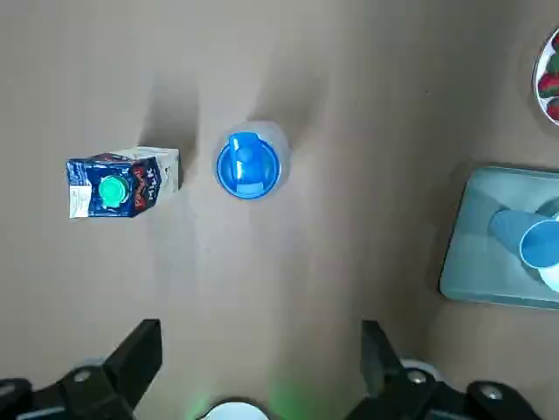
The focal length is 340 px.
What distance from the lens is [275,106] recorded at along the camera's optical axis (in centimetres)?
55.2

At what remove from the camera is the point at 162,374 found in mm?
696

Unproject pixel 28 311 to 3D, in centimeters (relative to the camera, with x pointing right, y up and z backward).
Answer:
(-49.3, -18.9, -65.5)

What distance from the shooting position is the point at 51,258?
625mm

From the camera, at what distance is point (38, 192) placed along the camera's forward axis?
1.936 feet

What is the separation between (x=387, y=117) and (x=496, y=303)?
0.41 meters

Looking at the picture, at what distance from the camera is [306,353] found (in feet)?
2.24

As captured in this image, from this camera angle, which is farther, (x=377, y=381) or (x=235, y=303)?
(x=235, y=303)

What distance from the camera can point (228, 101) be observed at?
0.55m

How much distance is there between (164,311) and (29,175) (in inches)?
13.38

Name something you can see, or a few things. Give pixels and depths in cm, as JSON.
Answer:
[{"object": "carton", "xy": [122, 184], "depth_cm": 41.9}]

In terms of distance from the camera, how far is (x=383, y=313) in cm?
65.7

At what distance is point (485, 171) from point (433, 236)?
141 mm

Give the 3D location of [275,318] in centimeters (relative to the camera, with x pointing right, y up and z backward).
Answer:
(-1.1, -20.2, -66.0)

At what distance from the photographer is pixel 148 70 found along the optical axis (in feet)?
1.76

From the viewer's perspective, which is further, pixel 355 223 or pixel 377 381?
pixel 355 223

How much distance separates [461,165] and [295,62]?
1.081 ft
